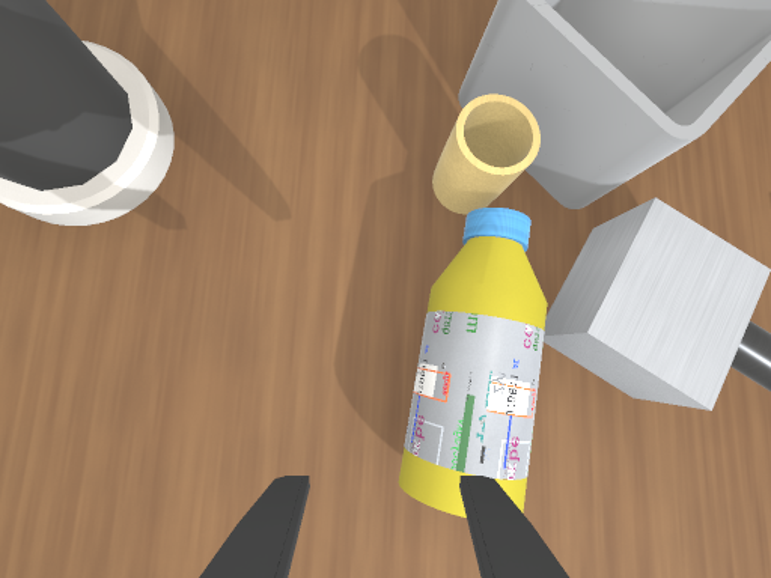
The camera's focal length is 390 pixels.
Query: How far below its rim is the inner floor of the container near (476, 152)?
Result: 4.8 centimeters
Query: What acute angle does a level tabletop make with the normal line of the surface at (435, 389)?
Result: 37°
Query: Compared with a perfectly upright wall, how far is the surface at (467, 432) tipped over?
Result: 72°
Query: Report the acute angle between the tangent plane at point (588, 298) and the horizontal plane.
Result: 90°
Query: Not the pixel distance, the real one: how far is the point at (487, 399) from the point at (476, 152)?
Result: 13.3 centimeters
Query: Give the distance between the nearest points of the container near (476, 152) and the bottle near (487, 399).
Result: 0.9 centimeters
